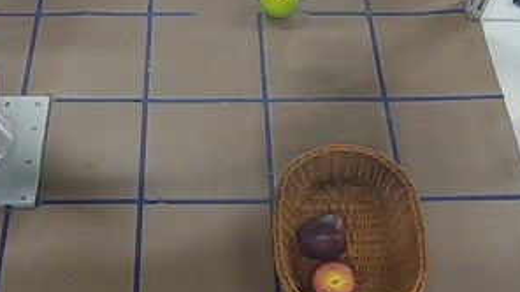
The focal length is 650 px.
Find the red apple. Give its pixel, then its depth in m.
(334, 284), 1.009 m
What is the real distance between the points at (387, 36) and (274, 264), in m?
0.61
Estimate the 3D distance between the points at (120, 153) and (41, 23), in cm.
39.6
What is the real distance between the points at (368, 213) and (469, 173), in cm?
22.8
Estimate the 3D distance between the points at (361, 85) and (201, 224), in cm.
45.9
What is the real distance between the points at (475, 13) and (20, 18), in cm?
98.2
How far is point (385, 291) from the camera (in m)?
1.07
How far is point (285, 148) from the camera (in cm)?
123.9
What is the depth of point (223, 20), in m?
1.41
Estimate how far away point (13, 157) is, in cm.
120.2
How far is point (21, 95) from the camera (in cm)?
129.0
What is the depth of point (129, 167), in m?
1.22
